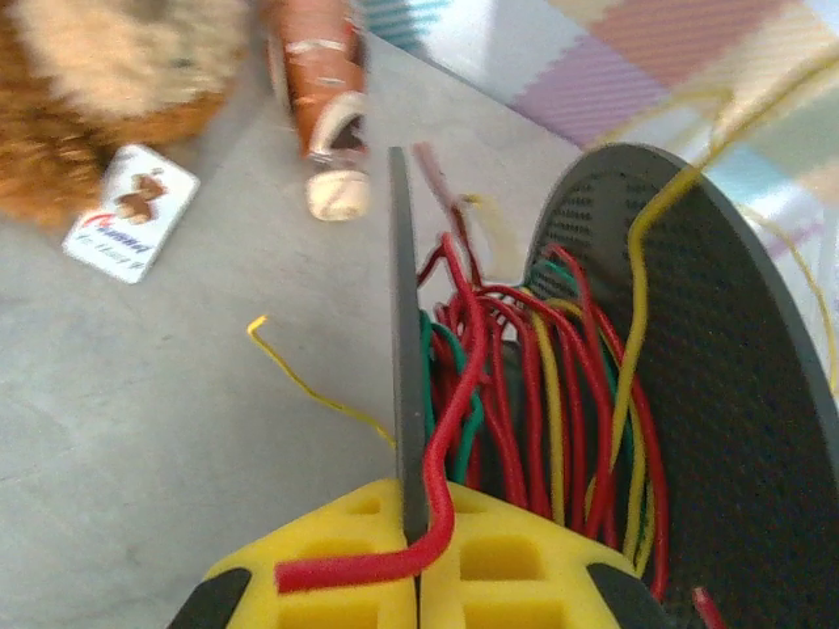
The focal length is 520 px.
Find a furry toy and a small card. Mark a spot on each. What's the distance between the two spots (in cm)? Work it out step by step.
Furry toy: at (105, 79), depth ≈ 18.0 cm
Small card: at (127, 232), depth ≈ 22.2 cm
Gap in the image plane ≈ 5.0 cm
Depth gap = 22.2 - 18.0 = 4.2 cm
Total distance = √(gap in the image plane² + depth gap²) = √(5.0² + 4.2²) = 6.5 cm
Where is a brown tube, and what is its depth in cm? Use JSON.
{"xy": [321, 91], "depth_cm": 26.1}
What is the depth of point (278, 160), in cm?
28.3
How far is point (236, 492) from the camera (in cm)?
22.5
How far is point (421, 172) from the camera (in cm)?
33.5
